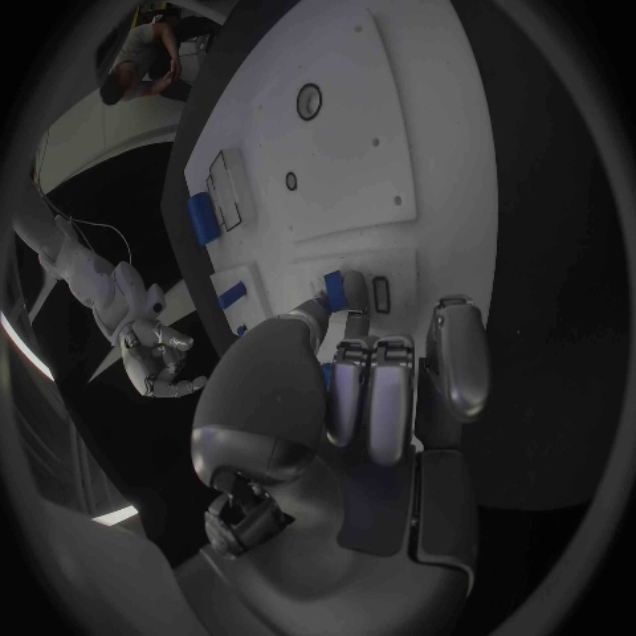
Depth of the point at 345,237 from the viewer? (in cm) 13.4 centimeters
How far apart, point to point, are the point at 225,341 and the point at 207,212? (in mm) 348 millimeters
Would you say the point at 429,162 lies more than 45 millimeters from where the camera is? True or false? true
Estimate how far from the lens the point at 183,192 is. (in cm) 28.4 centimeters
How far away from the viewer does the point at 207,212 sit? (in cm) 21.0 centimeters
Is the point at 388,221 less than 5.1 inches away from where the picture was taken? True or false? true
